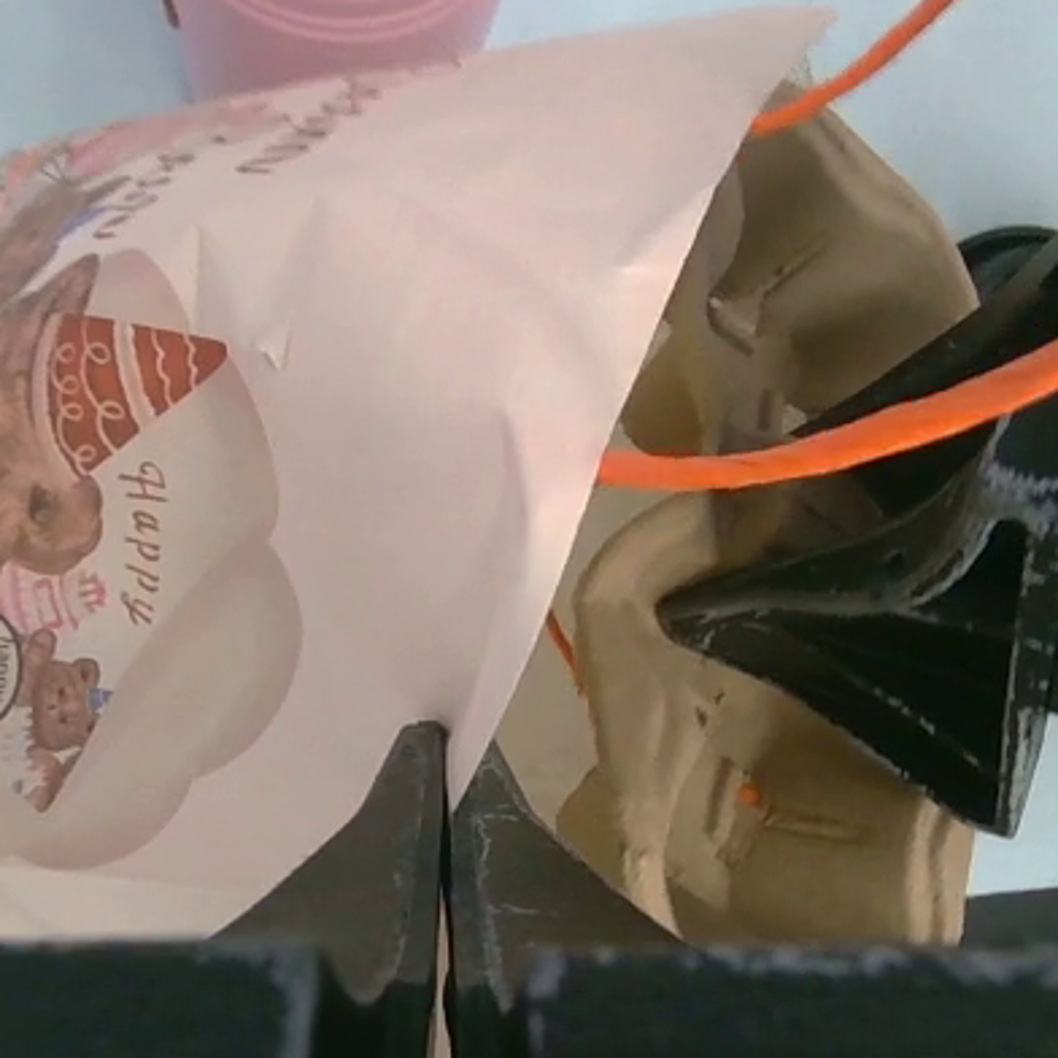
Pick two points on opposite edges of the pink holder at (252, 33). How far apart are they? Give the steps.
Real size ≈ 8.9 cm
Edge pixels: (184, 39), (484, 39)
Apparent size = 484 − 184 = 300 px
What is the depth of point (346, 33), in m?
0.28
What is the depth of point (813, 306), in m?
0.26
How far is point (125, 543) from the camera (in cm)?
20.4
